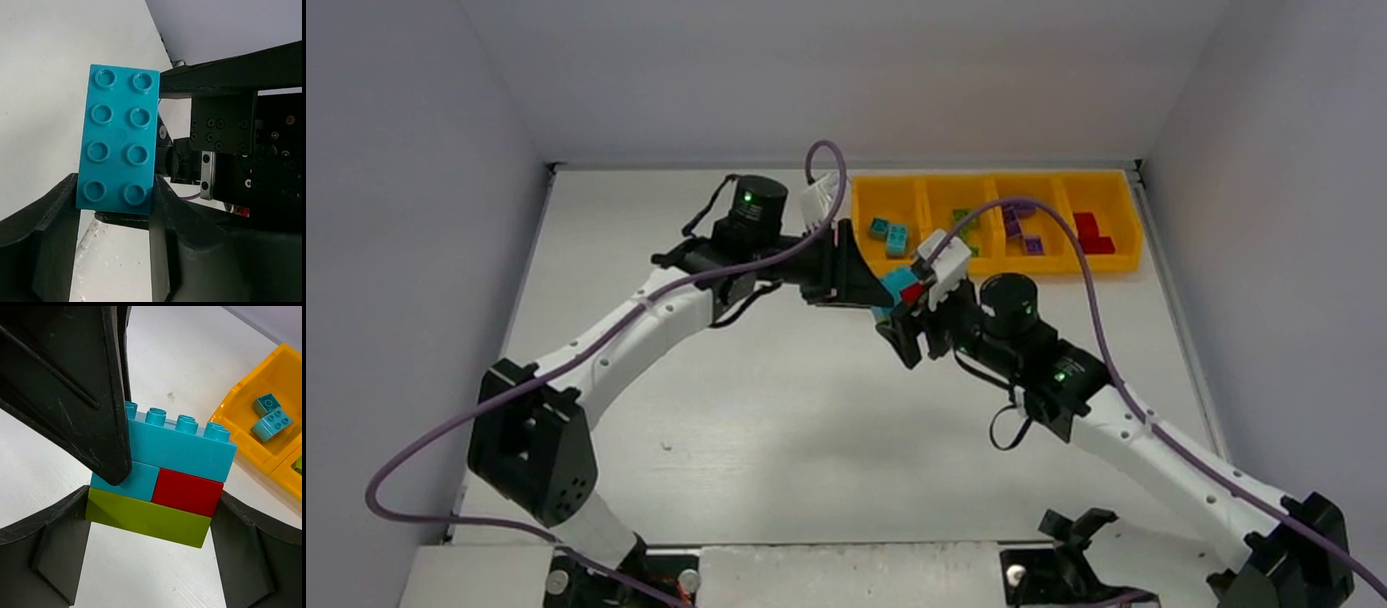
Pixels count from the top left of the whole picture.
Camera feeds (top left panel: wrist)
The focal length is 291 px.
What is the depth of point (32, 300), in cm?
7.2
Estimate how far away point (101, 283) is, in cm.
48.8
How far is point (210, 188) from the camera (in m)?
0.206
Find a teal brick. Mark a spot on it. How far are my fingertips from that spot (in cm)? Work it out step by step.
Where the fingertips would meet: pixel (112, 181), depth ≈ 14.9 cm
Teal brick: pixel (117, 139), depth ≈ 12.9 cm
Forward = object depth - fingertip depth = 12.9 - 14.9 = -2.0 cm
Right of the fingertips ≈ 0.3 cm
Down from the fingertips ≈ -2.0 cm
Distance = √(forward² + right² + down²) = √((-2.0)² + 0.3² + (-2.0)²) = 2.8 cm
